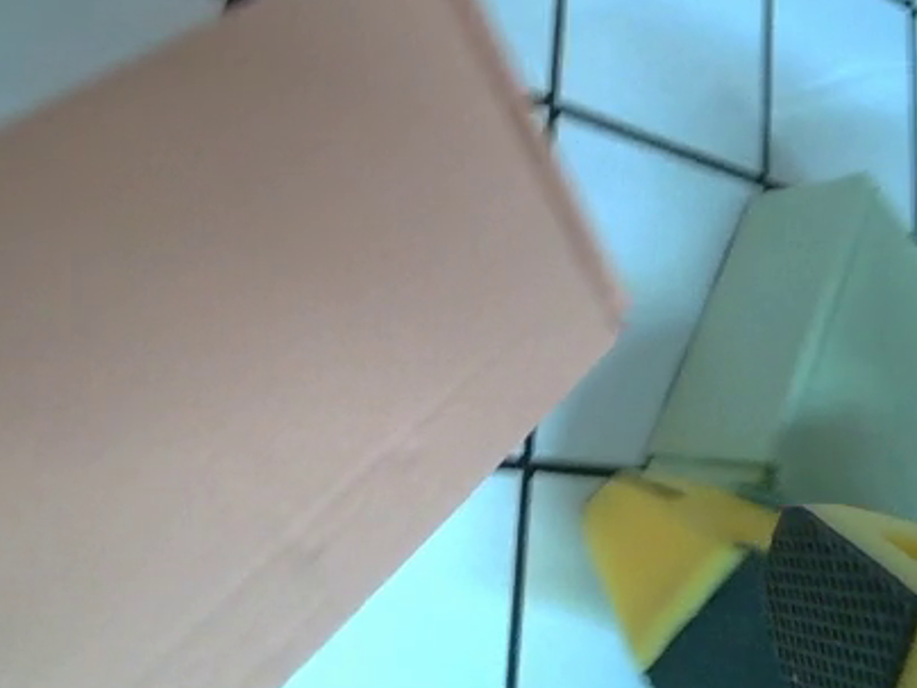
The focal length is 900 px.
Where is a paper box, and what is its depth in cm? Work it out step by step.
Pixel: (157, 418)
Endpoints: (30, 114), (301, 662)
Apparent size = √((301 - 30)² + (662 - 114)²) = 611 px
Actual size ≈ 10.5 cm
Distance = focal length × actual size / apparent size = 900 × 10.5 / 611 = 15.5 cm
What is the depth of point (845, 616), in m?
0.080
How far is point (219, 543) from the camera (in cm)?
15.2
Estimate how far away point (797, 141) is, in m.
0.320
